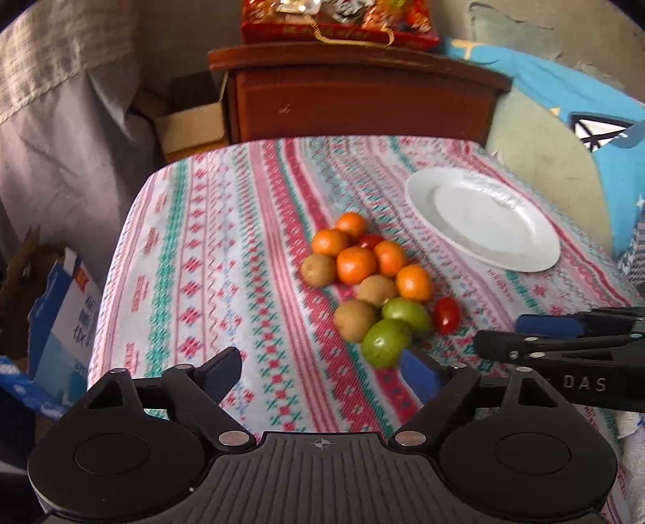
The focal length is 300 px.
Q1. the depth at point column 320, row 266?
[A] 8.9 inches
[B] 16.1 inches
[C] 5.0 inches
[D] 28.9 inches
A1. A

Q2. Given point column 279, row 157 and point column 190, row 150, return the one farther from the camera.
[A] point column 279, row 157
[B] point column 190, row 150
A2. B

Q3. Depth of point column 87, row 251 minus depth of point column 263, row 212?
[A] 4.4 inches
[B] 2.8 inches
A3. A

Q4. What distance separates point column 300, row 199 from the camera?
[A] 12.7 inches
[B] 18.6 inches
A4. A

